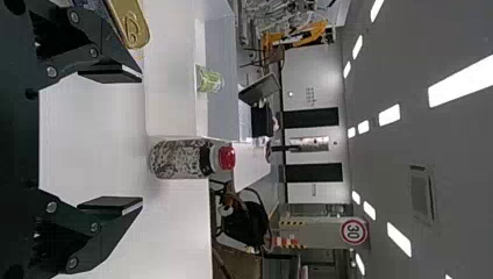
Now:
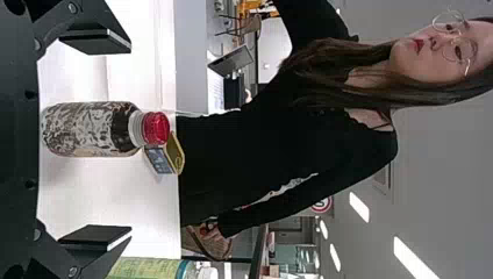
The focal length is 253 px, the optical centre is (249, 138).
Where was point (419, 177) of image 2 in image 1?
[468, 206]
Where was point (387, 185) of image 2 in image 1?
[431, 215]
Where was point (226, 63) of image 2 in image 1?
[253, 93]
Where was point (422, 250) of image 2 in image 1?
out of view
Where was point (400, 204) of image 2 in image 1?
[448, 236]
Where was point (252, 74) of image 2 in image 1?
[278, 103]
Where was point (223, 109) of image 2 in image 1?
[251, 138]
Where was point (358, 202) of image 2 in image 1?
[398, 234]
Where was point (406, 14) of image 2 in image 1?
[434, 35]
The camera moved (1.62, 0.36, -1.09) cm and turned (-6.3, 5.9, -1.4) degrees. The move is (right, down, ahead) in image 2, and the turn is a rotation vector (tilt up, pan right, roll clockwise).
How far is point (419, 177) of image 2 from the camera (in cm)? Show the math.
Match in image 1: (468, 206)
Lens distortion: small
Without the rotation = (468, 206) rotated by (6.3, -5.9, 1.4) degrees = (421, 177)
Shift in x = 421 - 419 = 2 px, too small to triangulate
Depth ≈ 290.0 cm
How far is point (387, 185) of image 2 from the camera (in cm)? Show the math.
Match in image 1: (431, 215)
Lens distortion: small
Without the rotation = (431, 215) rotated by (6.3, -5.9, 1.4) degrees = (389, 185)
Shift in x = 389 - 387 = 2 px, too small to triangulate
Depth ≈ 363.8 cm
